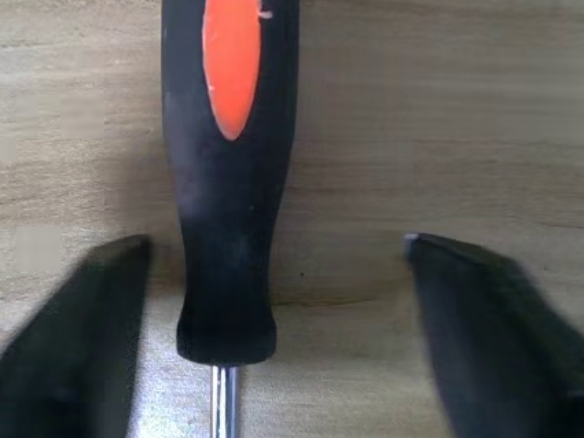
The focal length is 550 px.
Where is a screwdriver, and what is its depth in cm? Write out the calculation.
Location: (231, 8)
Edge pixels: (171, 173), (284, 175)
Size in the image = sqrt((284 - 171)^2 + (175 - 173)^2) = 113 px
Physical size ≈ 2.0 cm
Distance from the camera = focal length * physical size / size in the image = 550 * 2.0 / 113 = 9.7 cm
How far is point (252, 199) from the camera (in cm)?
9.6
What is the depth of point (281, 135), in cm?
9.6
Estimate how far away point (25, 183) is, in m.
0.11
